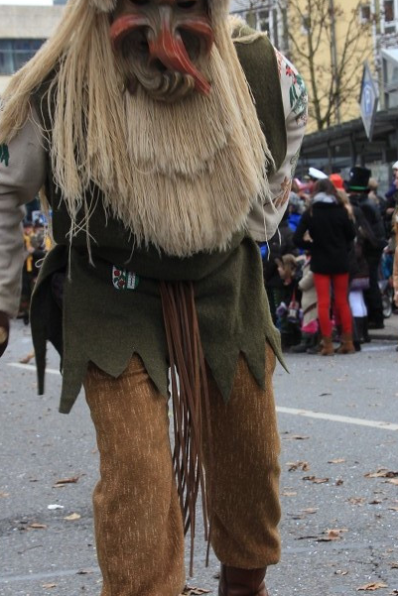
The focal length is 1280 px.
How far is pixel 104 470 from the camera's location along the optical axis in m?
3.29

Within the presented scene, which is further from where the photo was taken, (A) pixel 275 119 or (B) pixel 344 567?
(B) pixel 344 567

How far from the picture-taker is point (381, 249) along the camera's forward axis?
46.7ft

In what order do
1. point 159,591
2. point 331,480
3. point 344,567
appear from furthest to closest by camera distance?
point 331,480 → point 344,567 → point 159,591

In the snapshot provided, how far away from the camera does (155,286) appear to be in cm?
341

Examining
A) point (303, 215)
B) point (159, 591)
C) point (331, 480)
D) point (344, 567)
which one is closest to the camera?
point (159, 591)

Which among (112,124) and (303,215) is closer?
(112,124)

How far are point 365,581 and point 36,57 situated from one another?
225cm

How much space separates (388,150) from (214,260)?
17.8 metres

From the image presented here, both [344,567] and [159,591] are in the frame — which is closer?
[159,591]

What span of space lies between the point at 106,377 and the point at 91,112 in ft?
2.25

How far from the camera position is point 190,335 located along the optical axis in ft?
11.2

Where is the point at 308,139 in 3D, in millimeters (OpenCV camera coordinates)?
(2016, -2935, 23754)

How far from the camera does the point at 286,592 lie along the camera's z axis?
4.48m

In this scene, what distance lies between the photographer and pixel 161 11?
10.5 feet

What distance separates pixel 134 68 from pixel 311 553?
8.02 feet

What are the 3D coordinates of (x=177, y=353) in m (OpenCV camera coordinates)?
(-0.06, 0.15, 3.42)

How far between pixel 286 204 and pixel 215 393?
646mm

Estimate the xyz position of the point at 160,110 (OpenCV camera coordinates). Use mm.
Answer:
(-99, -481, 3284)

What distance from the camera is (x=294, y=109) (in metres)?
3.65

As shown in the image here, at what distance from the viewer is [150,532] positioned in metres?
3.28

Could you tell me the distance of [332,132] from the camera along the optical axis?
21632 millimetres

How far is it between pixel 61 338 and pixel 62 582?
1.66 metres
